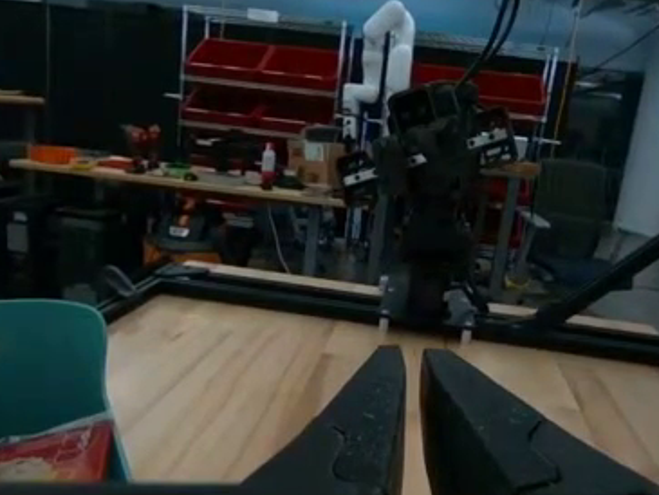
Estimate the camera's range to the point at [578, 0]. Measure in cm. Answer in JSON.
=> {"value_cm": 466.5}
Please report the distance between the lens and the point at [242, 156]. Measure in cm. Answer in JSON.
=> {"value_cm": 353.1}
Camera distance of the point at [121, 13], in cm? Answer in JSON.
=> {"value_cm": 461.8}
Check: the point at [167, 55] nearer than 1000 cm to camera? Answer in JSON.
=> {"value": true}
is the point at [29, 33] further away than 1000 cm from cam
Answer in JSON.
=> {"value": false}
